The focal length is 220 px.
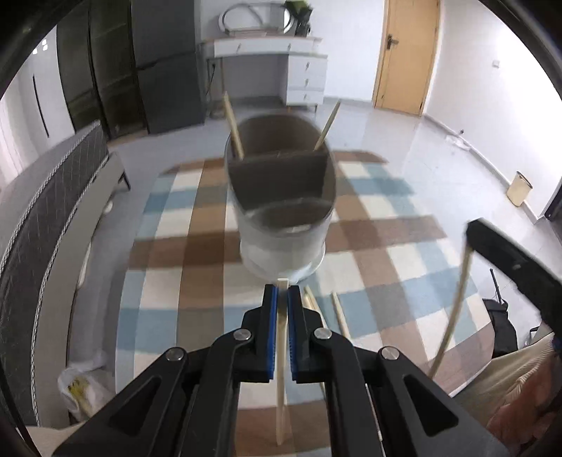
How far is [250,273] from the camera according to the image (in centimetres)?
29.2

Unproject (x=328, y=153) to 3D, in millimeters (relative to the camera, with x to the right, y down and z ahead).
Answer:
(51, -91, 215)

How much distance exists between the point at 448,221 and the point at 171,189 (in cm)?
122.6

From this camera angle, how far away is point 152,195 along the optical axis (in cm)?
39.6

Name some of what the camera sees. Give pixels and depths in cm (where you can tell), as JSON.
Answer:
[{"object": "divided holder", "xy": [281, 196]}, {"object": "checked cloth", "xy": [386, 260], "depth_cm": 30.9}]

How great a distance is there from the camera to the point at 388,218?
14.51 inches

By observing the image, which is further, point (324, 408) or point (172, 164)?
point (172, 164)

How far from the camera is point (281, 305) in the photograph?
0.395 feet

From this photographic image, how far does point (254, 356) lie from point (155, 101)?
186.9 centimetres

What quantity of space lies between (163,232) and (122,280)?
0.517 m

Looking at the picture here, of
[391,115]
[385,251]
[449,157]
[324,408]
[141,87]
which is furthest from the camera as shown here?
[391,115]

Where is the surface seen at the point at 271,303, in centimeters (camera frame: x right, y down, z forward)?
(-0.4, 3.1, 10.1)

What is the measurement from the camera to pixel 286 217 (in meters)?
0.215

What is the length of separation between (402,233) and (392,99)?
9.039ft

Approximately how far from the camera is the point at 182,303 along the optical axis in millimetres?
257

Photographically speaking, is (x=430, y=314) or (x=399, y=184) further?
(x=399, y=184)

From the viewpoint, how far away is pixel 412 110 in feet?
7.212

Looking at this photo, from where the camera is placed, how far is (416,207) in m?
0.395
